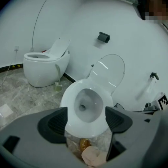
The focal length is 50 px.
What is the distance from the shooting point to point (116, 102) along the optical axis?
830 mm

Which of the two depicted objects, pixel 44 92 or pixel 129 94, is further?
pixel 129 94

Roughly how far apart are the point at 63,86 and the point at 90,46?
0.86 meters

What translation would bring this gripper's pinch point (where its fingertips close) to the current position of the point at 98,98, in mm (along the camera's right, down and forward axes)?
(119, 86, 336)

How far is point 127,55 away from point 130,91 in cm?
62.2

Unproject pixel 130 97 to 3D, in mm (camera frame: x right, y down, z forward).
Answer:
(851, 257, 690)

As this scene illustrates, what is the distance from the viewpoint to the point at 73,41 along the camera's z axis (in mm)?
828

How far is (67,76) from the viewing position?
3.646 ft

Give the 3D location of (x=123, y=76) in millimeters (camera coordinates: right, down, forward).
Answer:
(418, -83, 439)

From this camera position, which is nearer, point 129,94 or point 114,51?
point 114,51

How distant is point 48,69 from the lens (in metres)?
0.51

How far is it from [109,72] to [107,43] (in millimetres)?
550

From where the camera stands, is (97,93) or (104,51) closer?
(97,93)

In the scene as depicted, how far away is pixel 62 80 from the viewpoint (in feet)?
3.33

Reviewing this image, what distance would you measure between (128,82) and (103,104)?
687 millimetres

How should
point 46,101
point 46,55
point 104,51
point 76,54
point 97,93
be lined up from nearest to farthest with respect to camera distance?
point 97,93
point 46,101
point 46,55
point 104,51
point 76,54

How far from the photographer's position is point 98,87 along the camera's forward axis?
1.630 feet

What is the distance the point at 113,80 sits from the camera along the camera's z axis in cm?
47.3

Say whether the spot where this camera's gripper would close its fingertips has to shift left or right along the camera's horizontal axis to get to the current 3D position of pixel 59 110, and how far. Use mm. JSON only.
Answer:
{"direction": "left", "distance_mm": 55}

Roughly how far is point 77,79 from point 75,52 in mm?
535

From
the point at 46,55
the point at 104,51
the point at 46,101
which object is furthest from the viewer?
the point at 104,51

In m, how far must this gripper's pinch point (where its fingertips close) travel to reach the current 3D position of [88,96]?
0.42

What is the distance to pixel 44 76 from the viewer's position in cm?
53.5

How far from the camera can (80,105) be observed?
539mm

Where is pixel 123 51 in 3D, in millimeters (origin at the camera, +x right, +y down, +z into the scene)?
(613, -513, 550)

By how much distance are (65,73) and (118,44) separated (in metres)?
1.17

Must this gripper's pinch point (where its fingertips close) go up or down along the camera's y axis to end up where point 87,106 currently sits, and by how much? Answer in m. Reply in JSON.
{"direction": "down", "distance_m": 0.200}
